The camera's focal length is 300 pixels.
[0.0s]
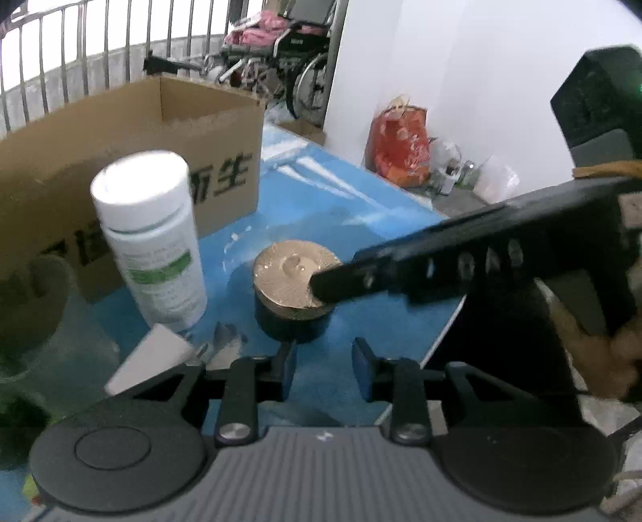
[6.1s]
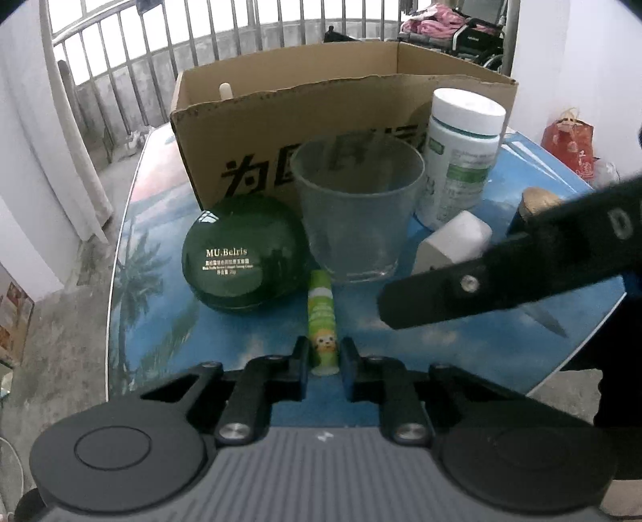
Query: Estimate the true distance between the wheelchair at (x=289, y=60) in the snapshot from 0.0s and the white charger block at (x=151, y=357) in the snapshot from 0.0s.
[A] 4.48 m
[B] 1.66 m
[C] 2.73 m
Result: B
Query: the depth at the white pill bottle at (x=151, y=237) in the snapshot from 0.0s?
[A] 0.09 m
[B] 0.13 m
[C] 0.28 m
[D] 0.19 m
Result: B
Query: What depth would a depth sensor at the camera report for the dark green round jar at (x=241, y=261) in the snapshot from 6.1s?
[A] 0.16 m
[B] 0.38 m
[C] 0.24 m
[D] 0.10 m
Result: A
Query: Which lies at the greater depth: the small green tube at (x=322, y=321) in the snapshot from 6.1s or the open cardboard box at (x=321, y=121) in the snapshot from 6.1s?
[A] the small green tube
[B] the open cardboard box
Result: B
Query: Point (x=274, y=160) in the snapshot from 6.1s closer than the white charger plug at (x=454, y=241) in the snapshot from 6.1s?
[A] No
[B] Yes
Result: A
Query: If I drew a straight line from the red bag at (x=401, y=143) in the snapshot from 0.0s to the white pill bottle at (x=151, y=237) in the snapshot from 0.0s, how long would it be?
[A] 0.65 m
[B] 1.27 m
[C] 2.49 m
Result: B
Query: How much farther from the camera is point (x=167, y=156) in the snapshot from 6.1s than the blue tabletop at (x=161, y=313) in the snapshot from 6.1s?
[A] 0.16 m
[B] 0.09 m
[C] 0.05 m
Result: A
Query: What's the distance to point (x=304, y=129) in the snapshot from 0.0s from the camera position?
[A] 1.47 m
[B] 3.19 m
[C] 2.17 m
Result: A
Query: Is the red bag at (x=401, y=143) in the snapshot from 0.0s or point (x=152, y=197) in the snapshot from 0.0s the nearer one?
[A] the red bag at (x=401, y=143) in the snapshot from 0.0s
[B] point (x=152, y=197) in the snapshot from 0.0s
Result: B
